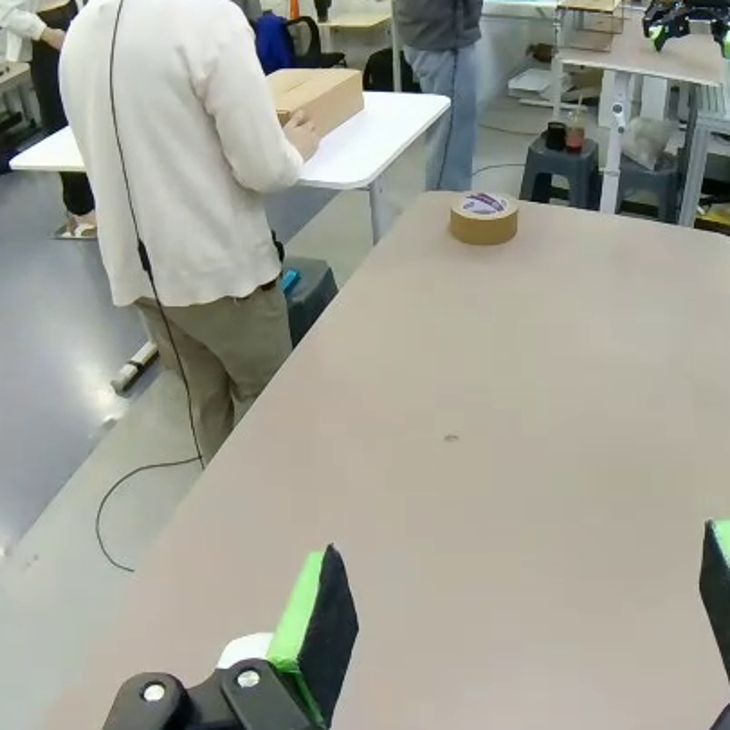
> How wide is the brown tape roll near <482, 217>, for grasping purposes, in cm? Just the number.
10.6
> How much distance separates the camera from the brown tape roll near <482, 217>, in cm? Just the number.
100.3
